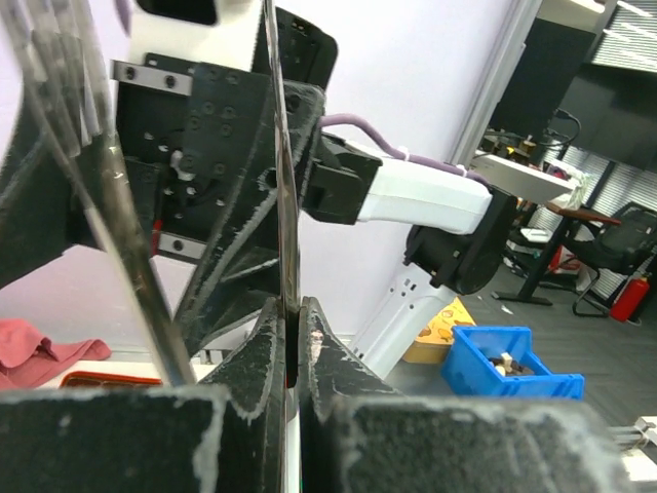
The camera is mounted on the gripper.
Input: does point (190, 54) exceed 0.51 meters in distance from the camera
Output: Nope.
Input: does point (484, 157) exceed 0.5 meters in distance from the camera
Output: Yep.
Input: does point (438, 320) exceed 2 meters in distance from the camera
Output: Nope.
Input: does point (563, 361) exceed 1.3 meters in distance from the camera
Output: Yep.
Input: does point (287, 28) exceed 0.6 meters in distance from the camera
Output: Nope.
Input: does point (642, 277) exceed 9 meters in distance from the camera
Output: Nope.
